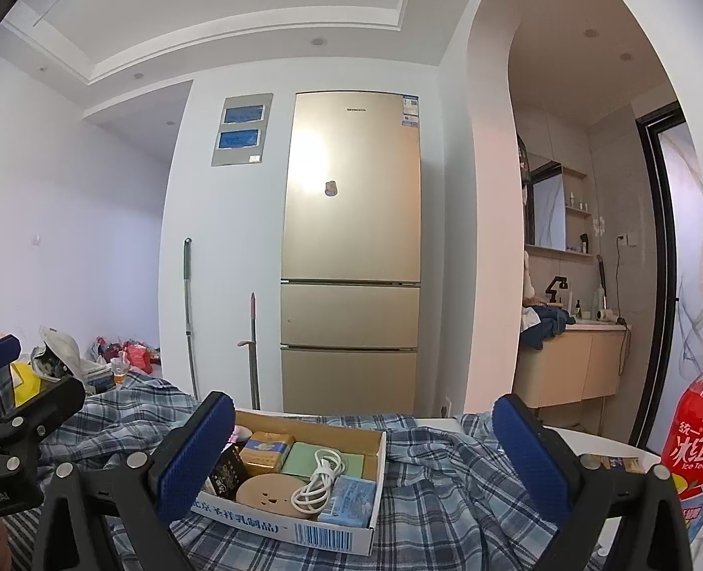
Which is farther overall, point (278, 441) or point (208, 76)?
point (208, 76)

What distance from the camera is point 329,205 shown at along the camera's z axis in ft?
3.702

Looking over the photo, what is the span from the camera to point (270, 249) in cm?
164.3

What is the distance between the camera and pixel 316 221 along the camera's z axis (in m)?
1.129

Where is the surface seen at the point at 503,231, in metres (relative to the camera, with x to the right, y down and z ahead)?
(0.659, -0.244, 1.202)

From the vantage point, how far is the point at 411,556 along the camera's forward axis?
182 mm

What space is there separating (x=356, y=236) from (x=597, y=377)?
57.38 inches

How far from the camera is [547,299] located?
160.6 centimetres

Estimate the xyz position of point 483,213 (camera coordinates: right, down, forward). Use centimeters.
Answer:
(55.9, -31.6, 120.4)

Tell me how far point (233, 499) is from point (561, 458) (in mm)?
312

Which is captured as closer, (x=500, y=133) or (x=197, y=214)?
(x=500, y=133)

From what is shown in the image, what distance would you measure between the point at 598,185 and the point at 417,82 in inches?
57.52

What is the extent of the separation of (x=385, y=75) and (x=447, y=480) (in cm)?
208.5

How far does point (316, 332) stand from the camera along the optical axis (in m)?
1.131

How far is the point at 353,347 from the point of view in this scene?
3.706ft

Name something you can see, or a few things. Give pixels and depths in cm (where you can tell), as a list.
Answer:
- white table [589,446]: 32.2 cm
- white cable [316,482]
- gold fridge [351,252]: 112.9 cm
- open cardboard box [283,526]: 19.3 cm

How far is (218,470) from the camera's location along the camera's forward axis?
24.5cm
